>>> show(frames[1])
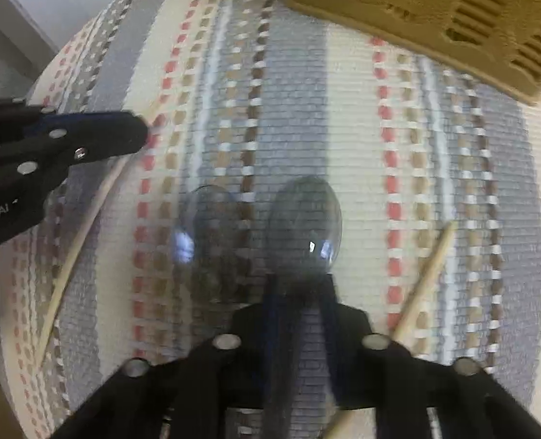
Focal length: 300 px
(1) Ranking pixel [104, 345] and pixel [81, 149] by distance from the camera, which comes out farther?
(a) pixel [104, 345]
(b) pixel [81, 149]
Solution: a
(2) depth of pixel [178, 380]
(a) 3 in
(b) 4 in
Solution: a
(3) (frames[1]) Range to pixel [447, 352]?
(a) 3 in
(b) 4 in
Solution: b
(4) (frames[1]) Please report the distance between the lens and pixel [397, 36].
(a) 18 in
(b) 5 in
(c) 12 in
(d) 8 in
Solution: b
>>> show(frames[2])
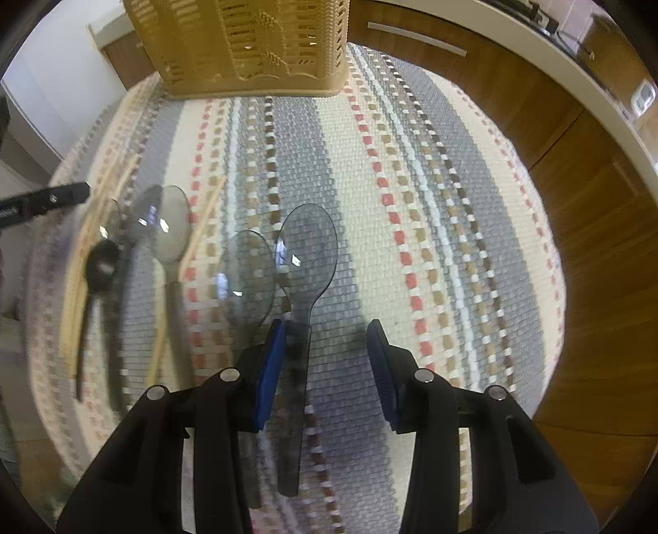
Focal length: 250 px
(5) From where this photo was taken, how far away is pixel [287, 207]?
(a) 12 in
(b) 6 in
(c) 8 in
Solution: b
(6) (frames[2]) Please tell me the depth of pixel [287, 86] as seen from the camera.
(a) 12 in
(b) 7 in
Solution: b
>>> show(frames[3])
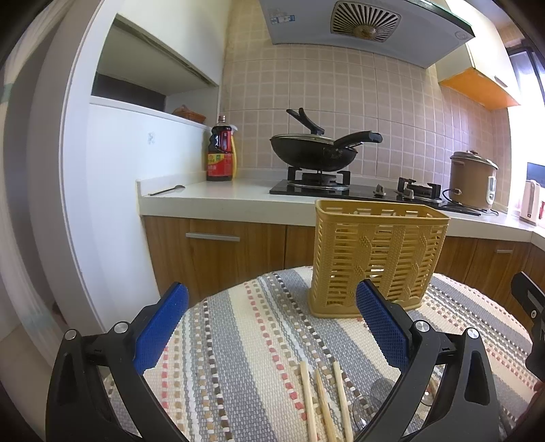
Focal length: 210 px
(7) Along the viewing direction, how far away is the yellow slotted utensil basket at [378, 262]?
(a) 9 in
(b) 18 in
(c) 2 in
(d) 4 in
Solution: a
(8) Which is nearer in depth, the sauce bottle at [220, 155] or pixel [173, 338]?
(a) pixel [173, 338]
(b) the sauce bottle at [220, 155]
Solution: a
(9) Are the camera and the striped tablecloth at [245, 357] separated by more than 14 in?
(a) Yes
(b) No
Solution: b
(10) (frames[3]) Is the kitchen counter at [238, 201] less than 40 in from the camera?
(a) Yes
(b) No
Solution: a
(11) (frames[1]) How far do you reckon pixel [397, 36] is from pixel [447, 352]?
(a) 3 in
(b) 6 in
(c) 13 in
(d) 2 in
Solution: b
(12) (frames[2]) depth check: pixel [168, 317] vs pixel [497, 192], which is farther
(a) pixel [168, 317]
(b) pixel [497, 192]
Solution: b
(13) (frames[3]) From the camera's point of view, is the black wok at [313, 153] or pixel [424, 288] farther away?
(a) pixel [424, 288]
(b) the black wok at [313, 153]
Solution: b
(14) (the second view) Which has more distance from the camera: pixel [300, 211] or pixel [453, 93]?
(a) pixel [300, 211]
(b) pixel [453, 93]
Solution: b
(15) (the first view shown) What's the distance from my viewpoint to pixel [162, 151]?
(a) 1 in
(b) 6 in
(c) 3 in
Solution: b
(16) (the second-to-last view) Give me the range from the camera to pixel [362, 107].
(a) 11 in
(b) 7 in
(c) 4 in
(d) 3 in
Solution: b
